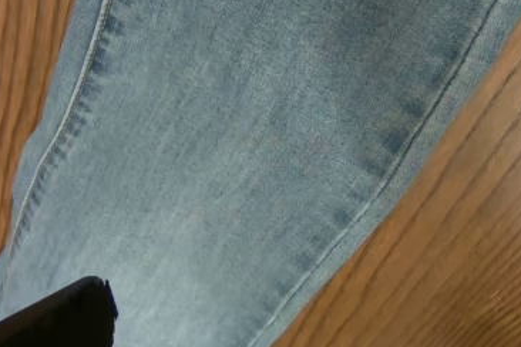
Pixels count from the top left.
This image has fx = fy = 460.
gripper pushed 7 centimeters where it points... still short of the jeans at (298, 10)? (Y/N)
Y.
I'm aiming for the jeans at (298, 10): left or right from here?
Left.
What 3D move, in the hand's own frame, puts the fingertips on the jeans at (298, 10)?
Left: 1.2 centimeters, up: 4.1 centimeters, forward: 11.0 centimeters.
